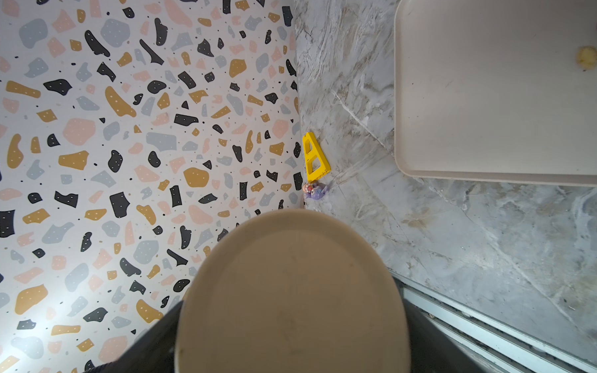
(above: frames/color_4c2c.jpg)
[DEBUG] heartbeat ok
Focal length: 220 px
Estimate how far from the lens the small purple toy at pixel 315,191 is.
599 millimeters

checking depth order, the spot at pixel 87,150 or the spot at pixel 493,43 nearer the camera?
The spot at pixel 493,43

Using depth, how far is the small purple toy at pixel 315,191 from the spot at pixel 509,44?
425 millimeters

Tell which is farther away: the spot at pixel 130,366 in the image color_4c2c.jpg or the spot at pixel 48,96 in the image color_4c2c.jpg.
The spot at pixel 48,96 in the image color_4c2c.jpg

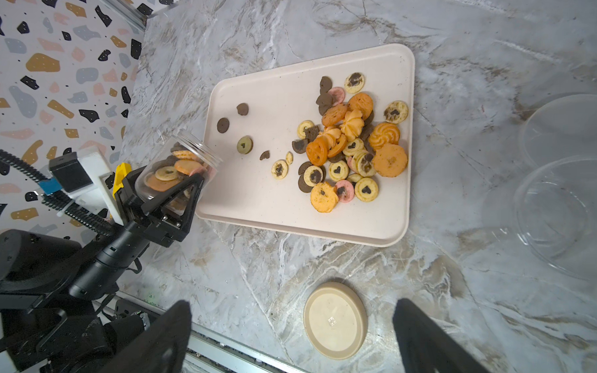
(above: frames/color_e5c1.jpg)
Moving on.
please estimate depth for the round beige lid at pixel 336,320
286 millimeters

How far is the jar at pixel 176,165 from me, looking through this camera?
305 millimeters

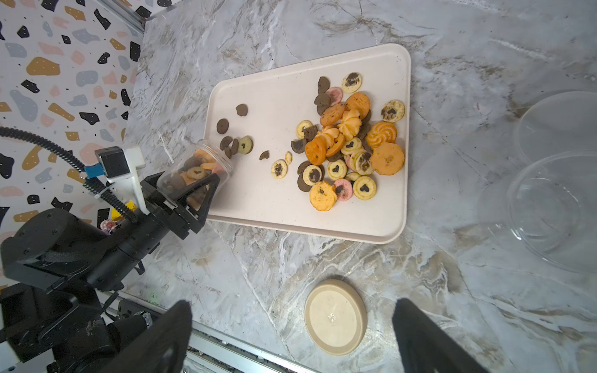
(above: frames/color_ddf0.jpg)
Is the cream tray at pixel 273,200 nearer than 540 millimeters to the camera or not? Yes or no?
Yes

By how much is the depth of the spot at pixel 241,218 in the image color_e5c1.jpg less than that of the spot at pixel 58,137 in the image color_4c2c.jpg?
86 millimeters

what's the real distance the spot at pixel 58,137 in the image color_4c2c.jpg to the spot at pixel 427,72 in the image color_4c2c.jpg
744 millimeters

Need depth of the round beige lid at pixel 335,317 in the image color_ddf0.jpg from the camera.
291 millimeters

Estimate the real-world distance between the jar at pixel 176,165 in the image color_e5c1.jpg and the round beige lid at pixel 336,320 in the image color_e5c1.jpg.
287 millimeters

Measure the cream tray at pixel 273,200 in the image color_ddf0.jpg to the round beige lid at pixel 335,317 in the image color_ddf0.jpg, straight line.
185 millimeters

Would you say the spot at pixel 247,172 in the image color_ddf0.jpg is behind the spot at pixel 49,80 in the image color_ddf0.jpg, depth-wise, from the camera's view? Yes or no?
No

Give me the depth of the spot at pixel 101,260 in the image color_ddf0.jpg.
285 millimeters

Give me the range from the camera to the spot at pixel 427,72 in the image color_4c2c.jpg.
338 millimeters

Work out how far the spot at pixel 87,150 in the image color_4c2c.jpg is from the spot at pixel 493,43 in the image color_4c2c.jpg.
767 millimeters

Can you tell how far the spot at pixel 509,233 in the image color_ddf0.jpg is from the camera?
249 millimeters

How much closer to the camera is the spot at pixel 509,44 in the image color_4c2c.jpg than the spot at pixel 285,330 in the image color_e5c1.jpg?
72 millimeters

